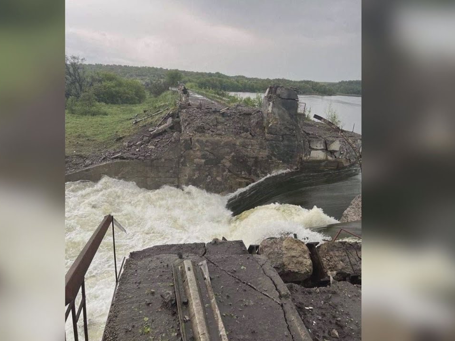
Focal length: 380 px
What's the depth to the broken concrete slab seen at <230, 288>?
Answer: 16.4ft
Depth estimate for the rusty metal railing seen at <83, 269>, please.
Answer: 13.8ft
